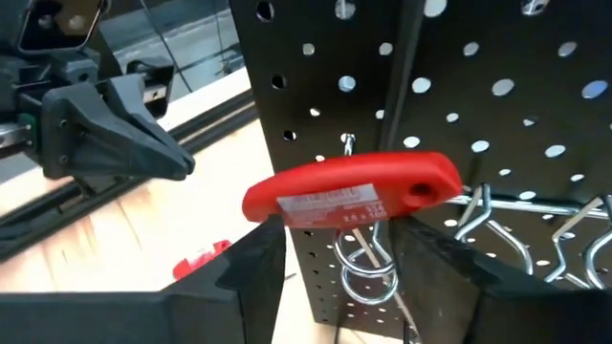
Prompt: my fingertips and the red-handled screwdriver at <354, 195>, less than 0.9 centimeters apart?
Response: No

